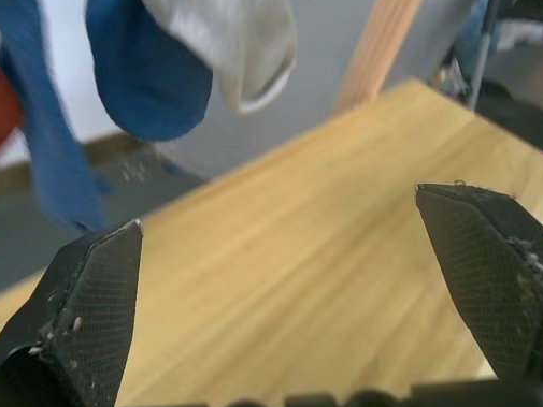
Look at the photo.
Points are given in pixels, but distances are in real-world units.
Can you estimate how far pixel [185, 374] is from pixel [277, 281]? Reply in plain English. That's roughly 9.1 centimeters.
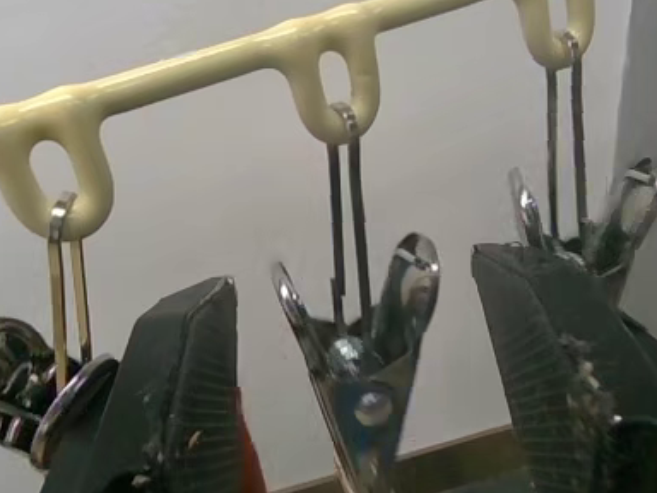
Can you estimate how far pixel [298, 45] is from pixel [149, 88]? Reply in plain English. That's roughly 3.4 centimeters.
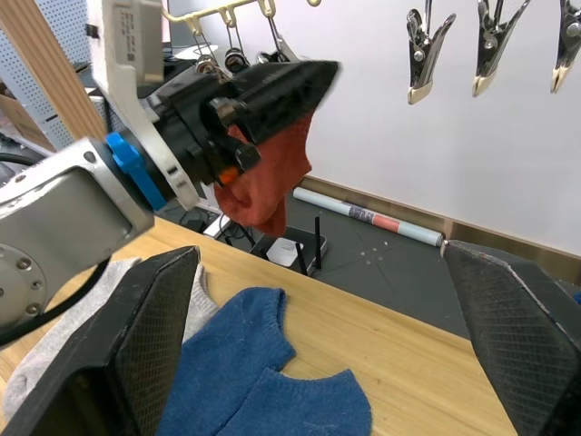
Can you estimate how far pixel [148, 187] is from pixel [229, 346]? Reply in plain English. That's roughly 18.4 centimeters.
